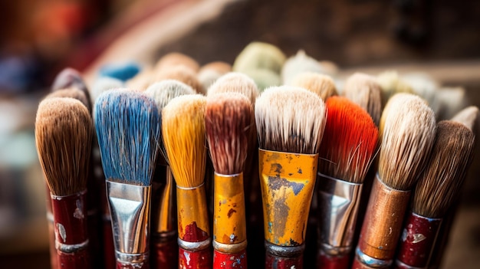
the paintbrush bristle at (405,140) tip-to-tip length (m) = 0.038
the beige bristle at (64,144) tip-to-tip length (m) = 0.039
the blue bristle at (127,136) tip-to-tip length (m) = 0.038
the copper ferrule at (286,195) tip-to-tip length (m) = 0.038
the paintbrush bristle at (405,140) camera distance (m) = 0.260
the copper ferrule at (286,195) width (m) = 0.021
the blue bristle at (127,136) width (m) = 0.025
the copper ferrule at (286,195) camera range (m) = 0.266
